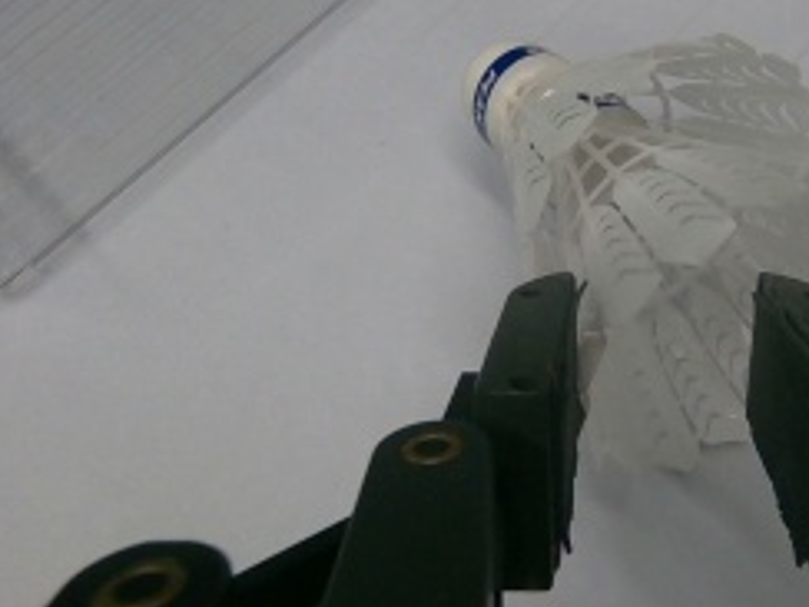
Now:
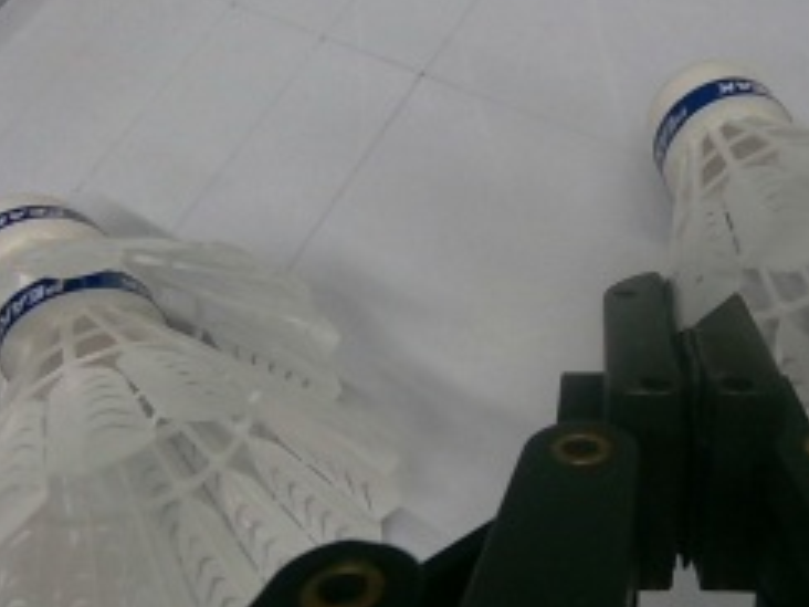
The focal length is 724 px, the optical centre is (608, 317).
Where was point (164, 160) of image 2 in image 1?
[596, 47]
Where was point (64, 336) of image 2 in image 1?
[597, 153]
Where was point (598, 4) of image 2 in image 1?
out of view
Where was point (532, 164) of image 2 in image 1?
out of view
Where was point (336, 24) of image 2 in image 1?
out of view
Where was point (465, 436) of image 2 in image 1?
out of view
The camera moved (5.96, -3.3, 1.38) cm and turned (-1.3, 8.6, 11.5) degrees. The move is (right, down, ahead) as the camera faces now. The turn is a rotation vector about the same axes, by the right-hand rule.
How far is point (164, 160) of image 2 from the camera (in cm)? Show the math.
Match in image 1: (596, 47)
Lens distortion: small
With the camera's turn undone = (596, 47) rotated by (1.3, -8.6, -11.5) degrees = (429, 42)
Disparity in x = 429 - 164 = 265 px
Pixels from centre = 429 - 608 = -179 px
Depth = (focal length × move right - pixels from centre × move ahead) / disparity = (724 × 5.96 - (-179) × 1.38) / 265 = (4315.04 - (-247.02)) / 265 = 4562.06 / 265 = 17.2 cm
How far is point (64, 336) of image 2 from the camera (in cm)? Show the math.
Match in image 1: (597, 153)
Lens distortion: small
With the camera's turn undone = (597, 153) rotated by (1.3, -8.6, -11.5) degrees = (452, 149)
Disparity in x = 452 - 64 = 388 px
Pixels from centre = 452 - 608 = -156 px
Depth = (focal length × move right - pixels from centre × move ahead) / disparity = (724 × 5.96 - (-156) × 1.38) / 388 = (4315.04 - (-215.28)) / 388 = 4530.32 / 388 = 11.7 cm
